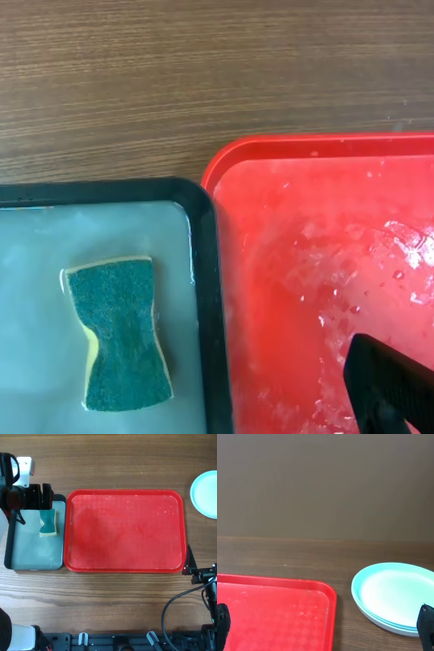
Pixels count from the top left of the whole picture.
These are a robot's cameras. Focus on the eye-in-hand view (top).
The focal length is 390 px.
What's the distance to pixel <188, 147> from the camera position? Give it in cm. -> I'd estimate 29.3cm.
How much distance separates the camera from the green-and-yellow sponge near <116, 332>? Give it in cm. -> The green-and-yellow sponge near <116, 332> sits about 23.3cm away.
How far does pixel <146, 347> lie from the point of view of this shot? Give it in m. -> 0.238m from the camera.
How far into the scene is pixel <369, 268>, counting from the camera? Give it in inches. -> 12.5in.
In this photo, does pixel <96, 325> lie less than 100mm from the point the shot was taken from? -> no
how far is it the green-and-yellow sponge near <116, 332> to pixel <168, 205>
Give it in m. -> I'd say 0.094m.
